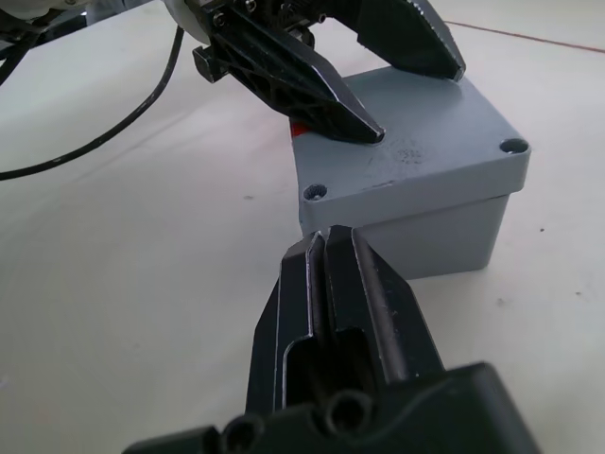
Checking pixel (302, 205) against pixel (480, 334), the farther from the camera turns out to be pixel (480, 334).
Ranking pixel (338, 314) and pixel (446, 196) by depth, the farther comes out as pixel (446, 196).
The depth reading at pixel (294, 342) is 6.4 cm.
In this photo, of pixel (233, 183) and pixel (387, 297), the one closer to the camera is pixel (387, 297).
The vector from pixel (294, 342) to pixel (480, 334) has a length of 10.2 cm.
